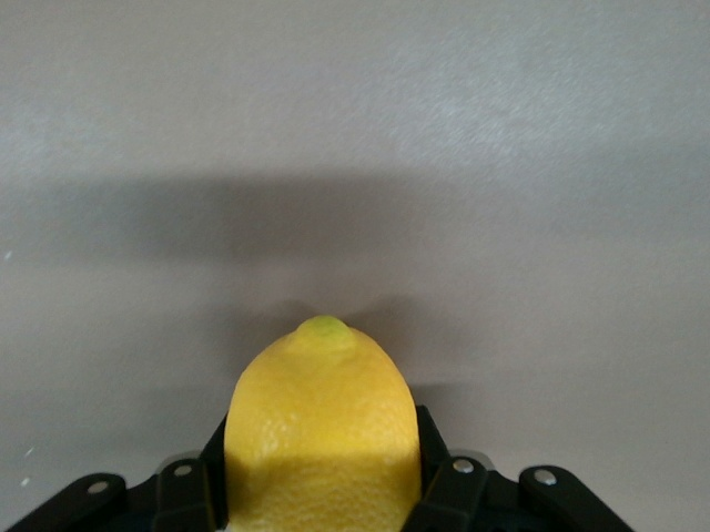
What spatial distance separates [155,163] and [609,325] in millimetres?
174

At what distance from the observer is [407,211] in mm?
150

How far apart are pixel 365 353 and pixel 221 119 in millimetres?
93

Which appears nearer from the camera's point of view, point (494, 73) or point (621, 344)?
point (494, 73)

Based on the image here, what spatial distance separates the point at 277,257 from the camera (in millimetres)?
156

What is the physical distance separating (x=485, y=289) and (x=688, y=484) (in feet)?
0.396

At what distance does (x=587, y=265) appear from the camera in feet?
0.502

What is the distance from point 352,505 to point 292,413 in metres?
0.031

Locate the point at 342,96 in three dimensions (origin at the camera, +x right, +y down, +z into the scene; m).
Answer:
(-0.005, -0.057, 0.142)

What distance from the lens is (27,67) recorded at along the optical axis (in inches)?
5.60

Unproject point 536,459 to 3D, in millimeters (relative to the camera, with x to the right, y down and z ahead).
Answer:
(73, 78, 173)

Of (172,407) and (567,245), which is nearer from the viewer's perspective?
(567,245)

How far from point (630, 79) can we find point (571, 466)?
14.6cm

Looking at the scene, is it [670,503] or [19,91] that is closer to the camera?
[19,91]

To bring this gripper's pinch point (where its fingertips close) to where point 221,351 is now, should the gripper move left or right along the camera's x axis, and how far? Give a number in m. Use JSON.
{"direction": "left", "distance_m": 0.042}

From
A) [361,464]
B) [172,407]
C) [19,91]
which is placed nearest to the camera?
[361,464]

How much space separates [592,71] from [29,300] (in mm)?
217

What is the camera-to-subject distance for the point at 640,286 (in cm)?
15.4

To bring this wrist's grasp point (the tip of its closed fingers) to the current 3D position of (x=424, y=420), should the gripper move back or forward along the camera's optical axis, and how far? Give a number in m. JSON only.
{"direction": "back", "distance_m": 0.022}

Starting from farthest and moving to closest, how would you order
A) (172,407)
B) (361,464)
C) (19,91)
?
1. (172,407)
2. (19,91)
3. (361,464)

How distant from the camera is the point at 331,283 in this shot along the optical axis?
0.157m

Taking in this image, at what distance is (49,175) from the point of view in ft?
0.495

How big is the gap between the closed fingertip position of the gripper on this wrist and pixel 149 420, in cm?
7.5

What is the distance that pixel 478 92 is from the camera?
140mm

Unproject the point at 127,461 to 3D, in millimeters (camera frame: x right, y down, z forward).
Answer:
(-97, 82, 179)

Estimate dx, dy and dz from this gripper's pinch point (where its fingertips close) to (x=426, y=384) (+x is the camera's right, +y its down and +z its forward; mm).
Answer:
(37, -15, 2)

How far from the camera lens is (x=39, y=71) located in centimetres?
14.3
